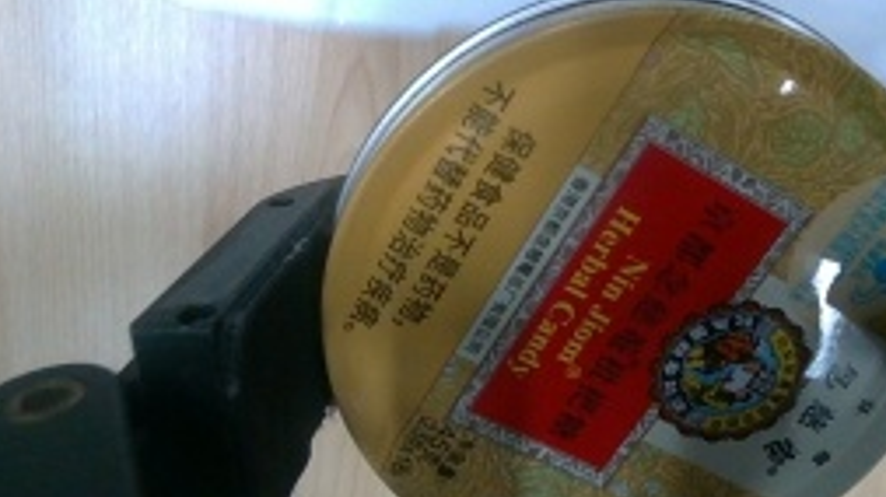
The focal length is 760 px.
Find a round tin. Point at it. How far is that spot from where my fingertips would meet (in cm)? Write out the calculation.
Where the fingertips would meet: pixel (608, 236), depth ≈ 11.2 cm
Round tin: pixel (639, 288), depth ≈ 7.9 cm
Ahead = object depth − fingertip depth = 7.9 − 11.2 = -3.3 cm
Right of the fingertips ≈ 0.0 cm
Down from the fingertips ≈ 0.3 cm
Distance = √(ahead² + right² + down²) = √((-3.3)² + 0.0² + 0.3²) = 3.3 cm
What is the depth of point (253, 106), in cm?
24.4
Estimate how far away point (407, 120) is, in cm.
7.3
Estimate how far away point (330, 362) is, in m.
0.081
